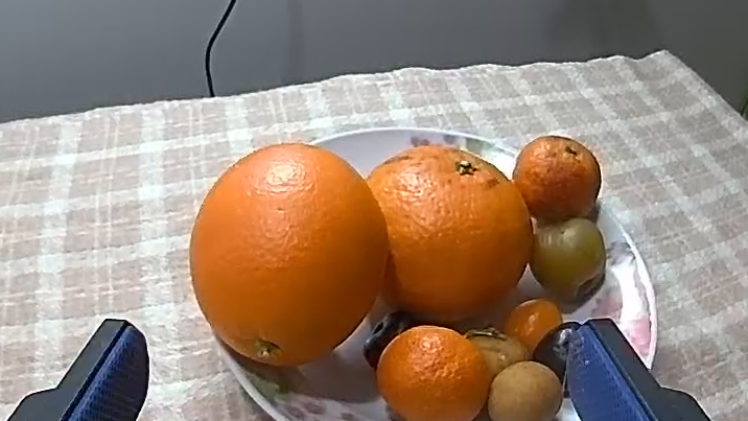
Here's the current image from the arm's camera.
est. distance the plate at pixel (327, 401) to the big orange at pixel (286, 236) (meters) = 0.064
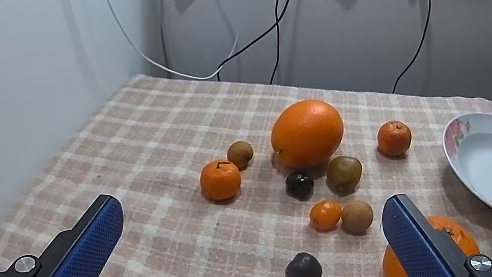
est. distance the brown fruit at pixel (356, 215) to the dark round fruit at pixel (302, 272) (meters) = 0.066
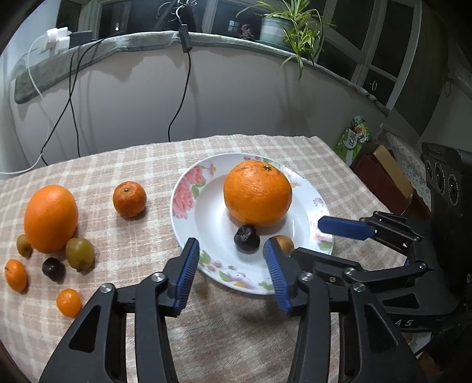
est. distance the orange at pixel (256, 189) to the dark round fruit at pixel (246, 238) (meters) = 0.046
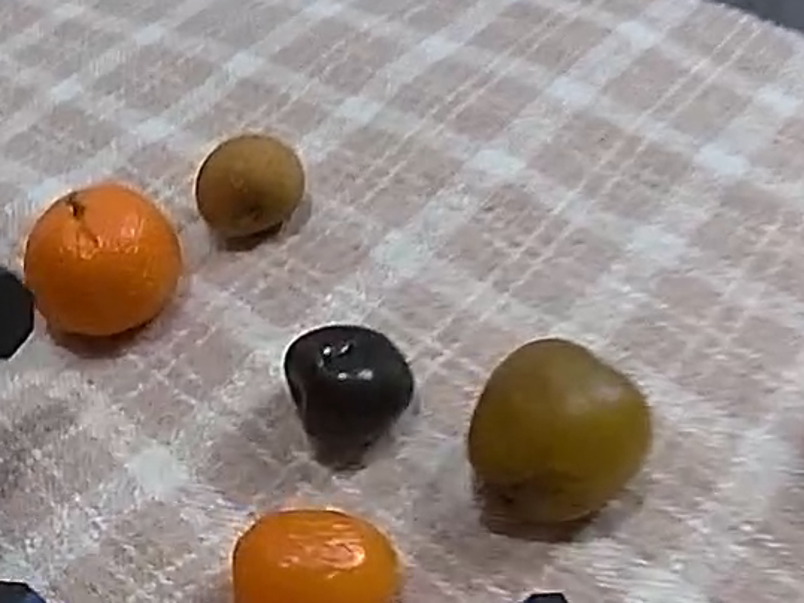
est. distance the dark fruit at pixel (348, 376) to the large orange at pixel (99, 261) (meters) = 0.066
